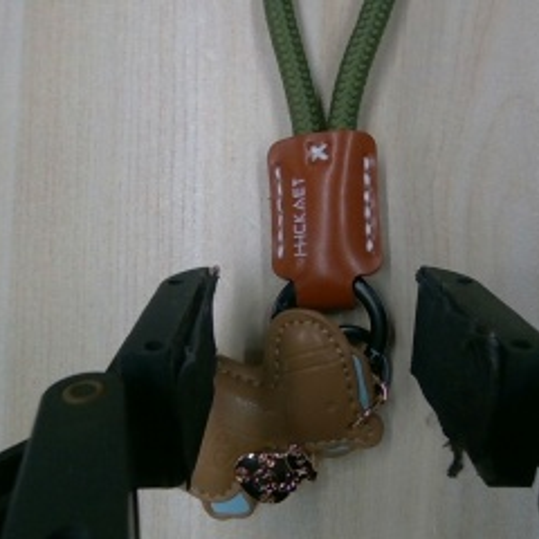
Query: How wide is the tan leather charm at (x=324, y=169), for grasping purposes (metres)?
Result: 0.024 m.
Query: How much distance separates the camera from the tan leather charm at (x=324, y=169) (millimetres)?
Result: 108 mm.
